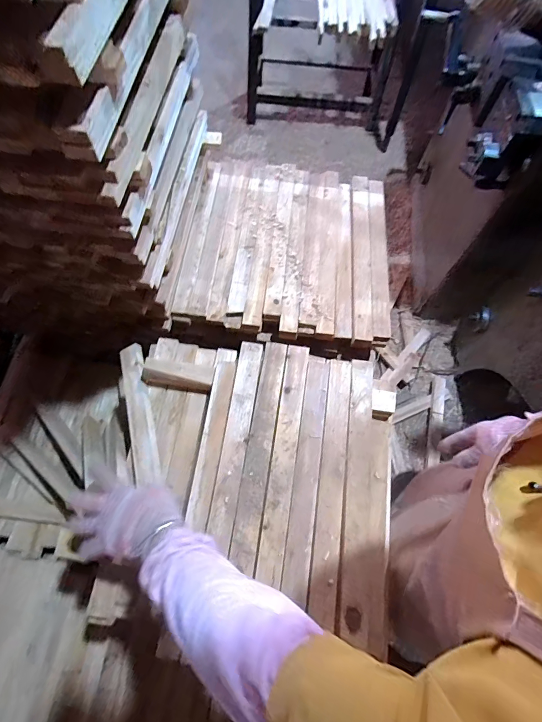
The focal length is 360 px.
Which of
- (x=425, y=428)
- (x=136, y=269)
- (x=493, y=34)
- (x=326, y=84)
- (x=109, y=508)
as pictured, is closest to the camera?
(x=109, y=508)

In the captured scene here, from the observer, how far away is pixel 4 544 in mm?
881

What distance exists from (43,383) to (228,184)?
760 mm

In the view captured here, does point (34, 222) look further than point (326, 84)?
No

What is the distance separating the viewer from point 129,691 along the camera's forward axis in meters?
0.804

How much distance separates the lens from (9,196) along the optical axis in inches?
20.68

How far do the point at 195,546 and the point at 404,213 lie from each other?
160.5 cm

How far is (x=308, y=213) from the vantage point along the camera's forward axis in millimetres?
940

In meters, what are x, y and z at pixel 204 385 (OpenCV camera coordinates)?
(-0.131, 0.049, 0.718)

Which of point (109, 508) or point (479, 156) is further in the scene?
point (479, 156)

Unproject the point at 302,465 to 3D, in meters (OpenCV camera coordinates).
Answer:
(0.055, 0.181, 0.629)

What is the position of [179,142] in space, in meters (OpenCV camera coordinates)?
(-0.189, -0.454, 0.753)

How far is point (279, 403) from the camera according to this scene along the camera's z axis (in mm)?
665

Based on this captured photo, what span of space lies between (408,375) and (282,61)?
1693 millimetres

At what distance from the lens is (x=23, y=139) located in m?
0.436

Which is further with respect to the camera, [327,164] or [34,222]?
[327,164]

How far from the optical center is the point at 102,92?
433mm

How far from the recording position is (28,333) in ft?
3.182

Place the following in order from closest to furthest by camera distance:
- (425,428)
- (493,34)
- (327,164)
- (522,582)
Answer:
1. (522,582)
2. (493,34)
3. (425,428)
4. (327,164)

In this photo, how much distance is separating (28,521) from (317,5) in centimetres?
221.0

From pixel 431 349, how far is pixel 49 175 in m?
1.368

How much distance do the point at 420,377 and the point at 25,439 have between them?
1281mm

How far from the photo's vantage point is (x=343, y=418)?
655 mm
